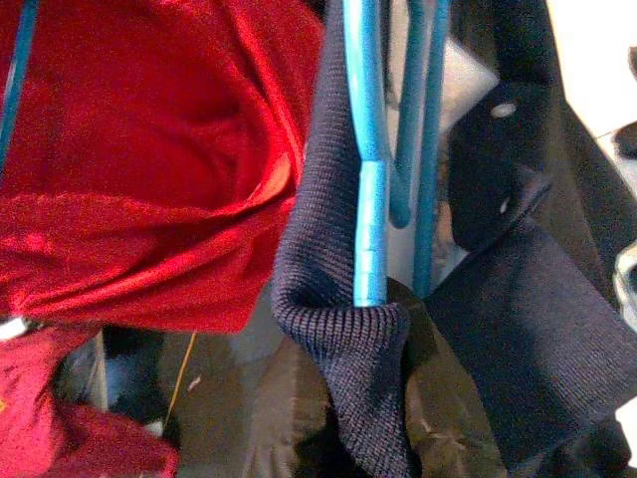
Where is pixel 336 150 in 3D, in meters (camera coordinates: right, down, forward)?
(0.003, -0.017, 0.077)

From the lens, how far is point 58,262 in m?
0.33

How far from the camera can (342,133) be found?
0.08 meters

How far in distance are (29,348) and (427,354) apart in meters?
1.30

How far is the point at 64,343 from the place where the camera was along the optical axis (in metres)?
1.07

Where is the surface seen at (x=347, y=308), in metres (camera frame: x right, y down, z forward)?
(0.004, 0.011, 0.066)

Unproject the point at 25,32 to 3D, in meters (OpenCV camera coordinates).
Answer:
(-0.185, -0.129, 0.254)

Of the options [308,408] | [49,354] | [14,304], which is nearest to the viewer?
[308,408]

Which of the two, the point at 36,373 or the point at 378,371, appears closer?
the point at 378,371

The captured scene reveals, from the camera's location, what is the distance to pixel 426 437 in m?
0.06

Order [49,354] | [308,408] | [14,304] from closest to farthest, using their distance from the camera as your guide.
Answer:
[308,408], [14,304], [49,354]

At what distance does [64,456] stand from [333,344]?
1275 millimetres

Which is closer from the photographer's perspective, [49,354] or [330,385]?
[330,385]

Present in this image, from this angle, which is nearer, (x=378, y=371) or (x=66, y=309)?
(x=378, y=371)

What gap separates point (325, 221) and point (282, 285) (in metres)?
0.01

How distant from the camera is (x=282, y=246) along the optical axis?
7.5 cm

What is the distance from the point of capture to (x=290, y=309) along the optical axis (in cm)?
6.7

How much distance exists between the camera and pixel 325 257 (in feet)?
0.24

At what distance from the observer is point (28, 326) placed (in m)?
1.05

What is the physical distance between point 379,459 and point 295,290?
0.03 metres

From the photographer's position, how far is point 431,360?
68 millimetres
